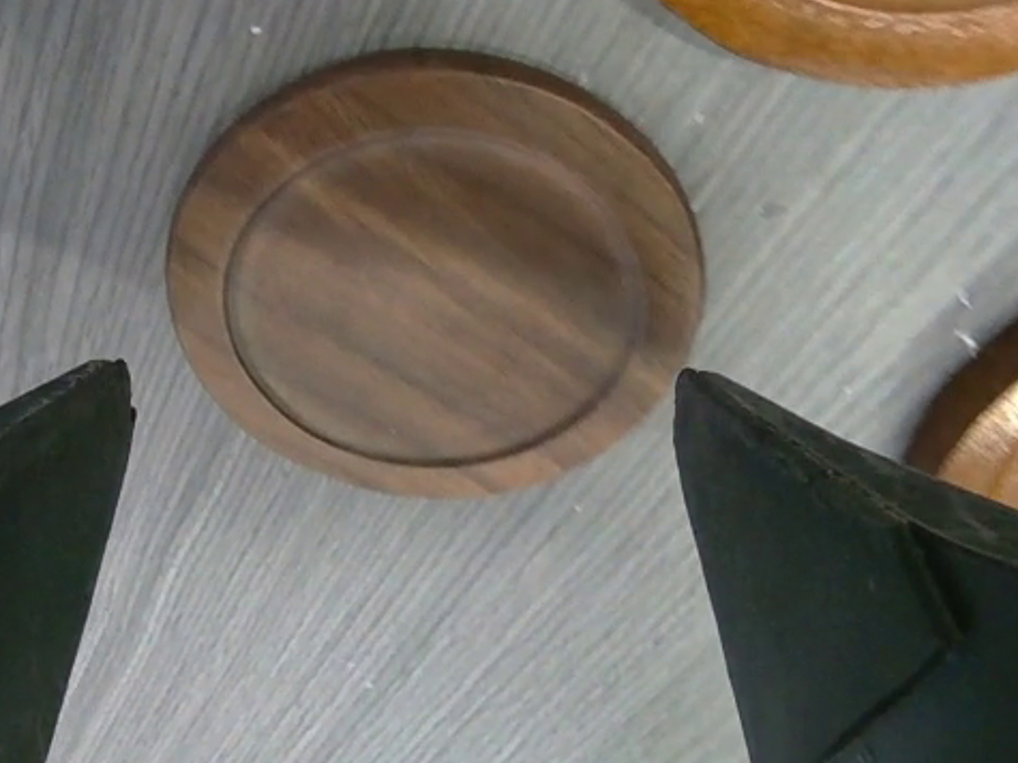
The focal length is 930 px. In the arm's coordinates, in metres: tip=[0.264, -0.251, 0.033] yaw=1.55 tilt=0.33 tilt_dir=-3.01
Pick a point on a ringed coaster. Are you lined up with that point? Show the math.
Ringed coaster: at (438, 268)
Spot straight below the gripper: (405, 332)
Gap right in the picture: about 0.006 m
Gap up in the picture: about 0.013 m
Picture right, in the arm's axes = (cos(yaw), sin(yaw)) = (cos(1.55), sin(1.55)) = (0.021, 1.000)
Picture up, in the arm's axes = (-sin(yaw), cos(yaw)) = (-1.000, 0.021)
Move = gap right * picture right + gap up * picture up = 0.006 * (0.021, 1.000) + 0.013 * (-1.000, 0.021) = (-0.013, 0.006) m
Target = tip + move = (0.264, -0.251) + (-0.013, 0.006) = (0.251, -0.245) m
Length of the move = sqrt((-0.013)^2 + 0.006^2) = 0.014 m
Lined up (within 0.02 m)? 0.014 < 0.02, so yes
